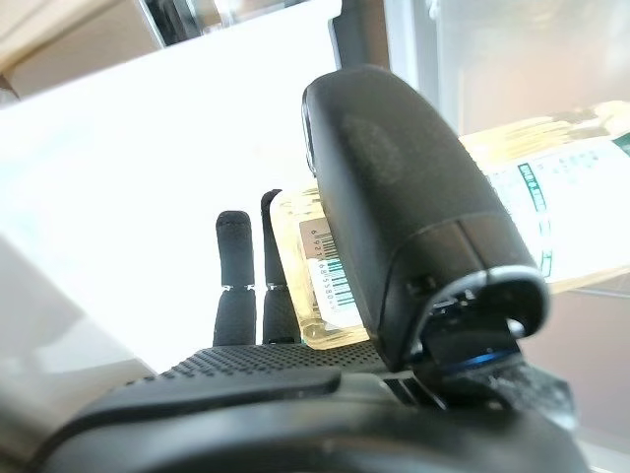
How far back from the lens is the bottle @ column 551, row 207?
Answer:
0.092 m
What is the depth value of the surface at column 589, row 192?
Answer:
0.091 m
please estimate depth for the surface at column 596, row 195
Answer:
0.091 m
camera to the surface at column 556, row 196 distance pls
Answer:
0.092 m
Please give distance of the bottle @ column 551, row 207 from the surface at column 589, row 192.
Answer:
0.012 m
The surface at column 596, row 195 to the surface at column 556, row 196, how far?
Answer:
0.012 m
